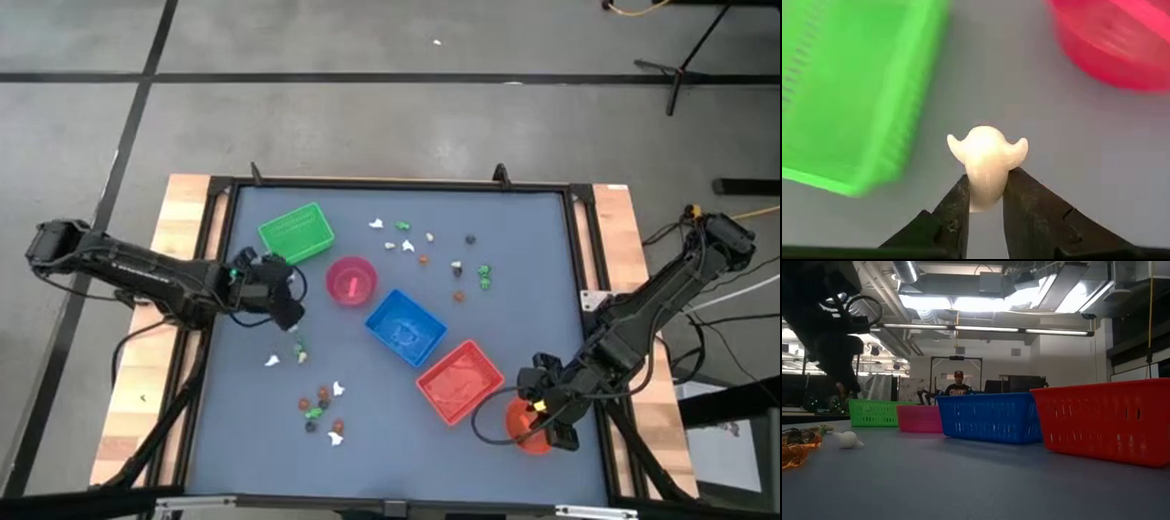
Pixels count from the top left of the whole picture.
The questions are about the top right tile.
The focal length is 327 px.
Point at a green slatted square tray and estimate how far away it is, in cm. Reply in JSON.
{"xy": [820, 94], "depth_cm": 22.5}
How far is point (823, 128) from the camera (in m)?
0.216
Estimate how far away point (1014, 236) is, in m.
0.083
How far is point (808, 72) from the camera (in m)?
0.229
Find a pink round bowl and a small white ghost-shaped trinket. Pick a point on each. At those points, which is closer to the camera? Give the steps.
Pink round bowl: at (1147, 8), depth ≈ 18.8 cm
Small white ghost-shaped trinket: at (986, 160), depth ≈ 10.4 cm
Compare the depths: 10.4 < 18.8
Closer: small white ghost-shaped trinket
